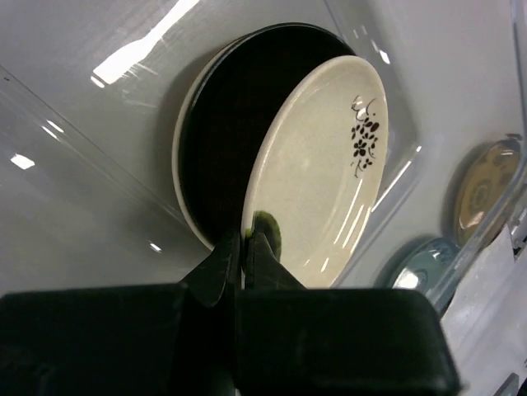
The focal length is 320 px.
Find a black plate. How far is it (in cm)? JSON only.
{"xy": [242, 92], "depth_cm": 17.8}
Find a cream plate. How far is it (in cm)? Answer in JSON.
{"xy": [317, 173], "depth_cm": 19.3}
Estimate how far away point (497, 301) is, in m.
0.56
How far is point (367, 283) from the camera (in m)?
0.34
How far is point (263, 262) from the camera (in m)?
0.10
